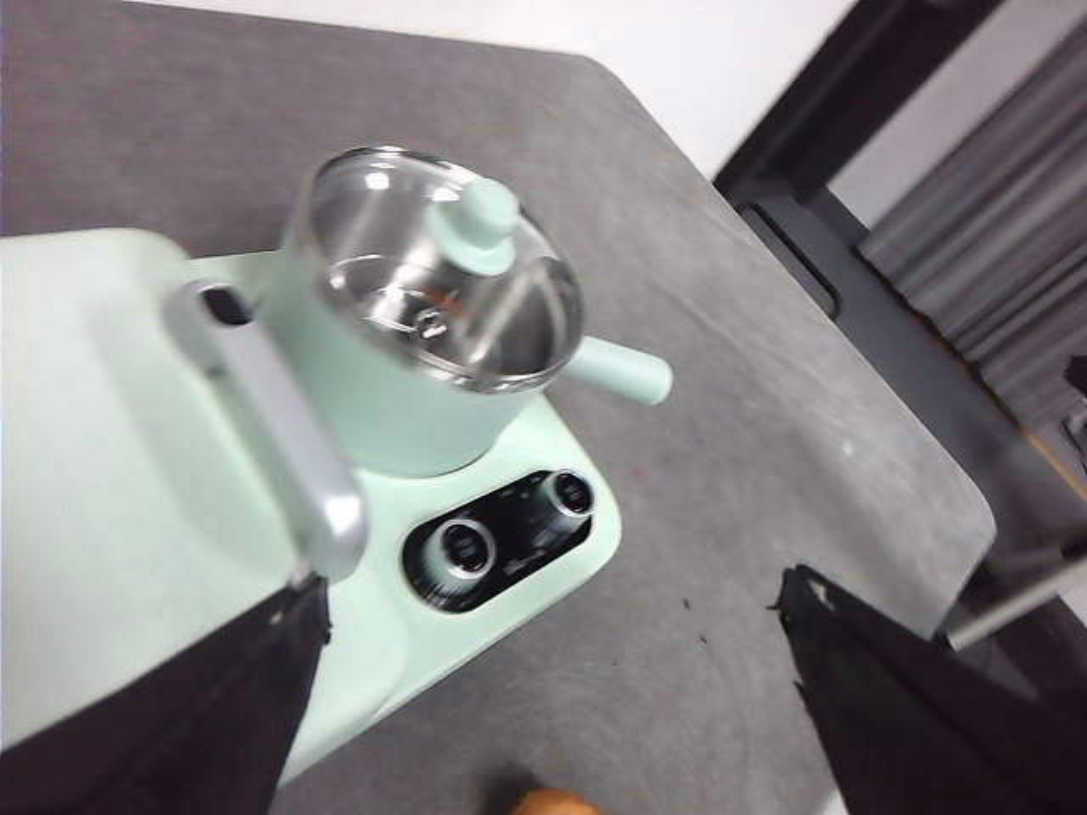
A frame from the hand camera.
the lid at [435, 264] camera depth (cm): 38.1
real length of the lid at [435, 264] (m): 0.155
